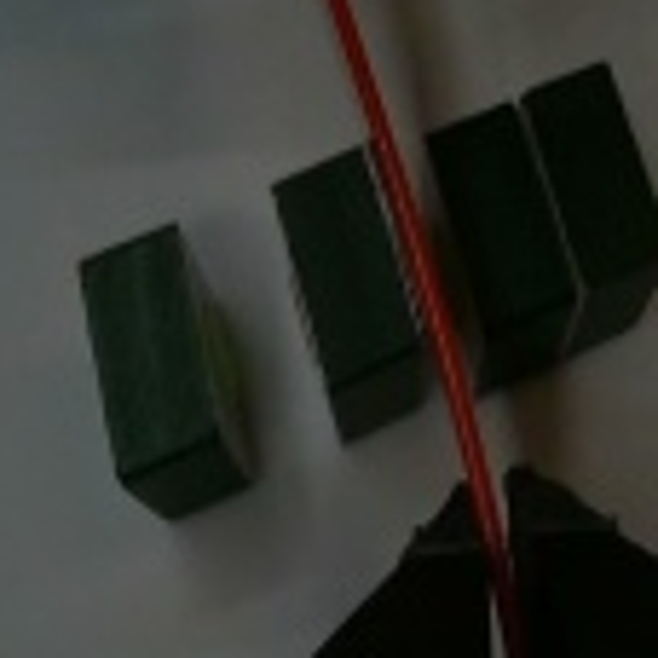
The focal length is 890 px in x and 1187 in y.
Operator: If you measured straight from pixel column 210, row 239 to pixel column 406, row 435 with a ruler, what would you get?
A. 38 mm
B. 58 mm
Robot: B. 58 mm
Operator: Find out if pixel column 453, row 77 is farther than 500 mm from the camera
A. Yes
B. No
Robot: B. No
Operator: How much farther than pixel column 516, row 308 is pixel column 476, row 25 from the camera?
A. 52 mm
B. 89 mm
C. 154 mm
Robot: A. 52 mm
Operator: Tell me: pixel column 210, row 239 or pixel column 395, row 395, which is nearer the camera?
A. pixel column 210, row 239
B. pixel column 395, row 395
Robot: B. pixel column 395, row 395
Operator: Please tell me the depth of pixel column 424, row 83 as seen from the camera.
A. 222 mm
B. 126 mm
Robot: A. 222 mm
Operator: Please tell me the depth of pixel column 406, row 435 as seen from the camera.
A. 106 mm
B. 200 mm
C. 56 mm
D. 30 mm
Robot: B. 200 mm
